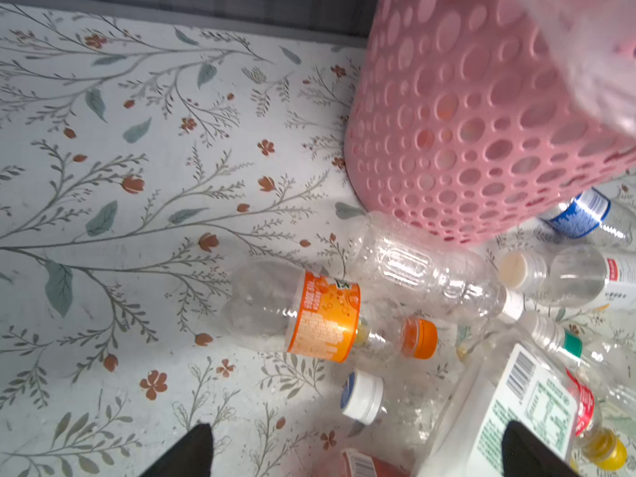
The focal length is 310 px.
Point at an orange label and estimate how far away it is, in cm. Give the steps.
Pixel: (324, 336)
Edges: (298, 312), (357, 325)
Span in pixels = sqrt((357 - 298)**2 + (325 - 312)**2) = 60 px
Actual span ~ 4.0 cm
Distance from the camera = focal length * actual span / span in pixels = 310 * 4.0 / 60 = 20.7 cm
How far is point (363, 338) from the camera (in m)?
0.216
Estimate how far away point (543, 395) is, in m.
0.191
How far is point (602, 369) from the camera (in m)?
0.281
